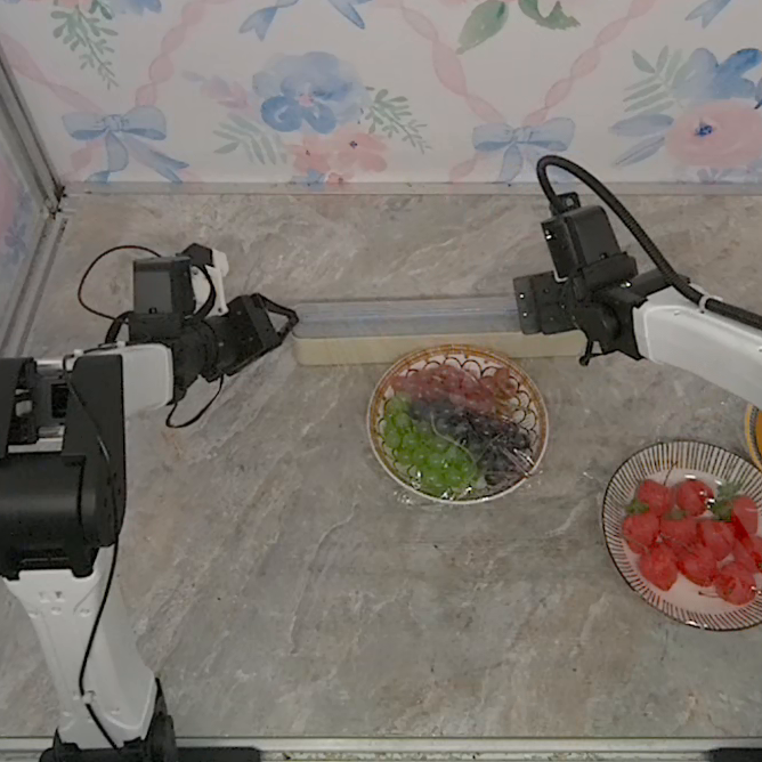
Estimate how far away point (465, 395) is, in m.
0.976
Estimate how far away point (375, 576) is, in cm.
88.9
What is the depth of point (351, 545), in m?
0.909
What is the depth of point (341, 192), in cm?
125.6
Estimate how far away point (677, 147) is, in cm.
121.6
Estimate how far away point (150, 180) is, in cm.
126.3
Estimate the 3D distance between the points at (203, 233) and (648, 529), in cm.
69.2
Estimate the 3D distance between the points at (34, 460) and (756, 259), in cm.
95.3
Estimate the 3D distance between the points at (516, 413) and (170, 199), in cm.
59.2
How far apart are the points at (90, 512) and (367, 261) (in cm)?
66.7
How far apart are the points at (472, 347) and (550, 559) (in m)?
0.252
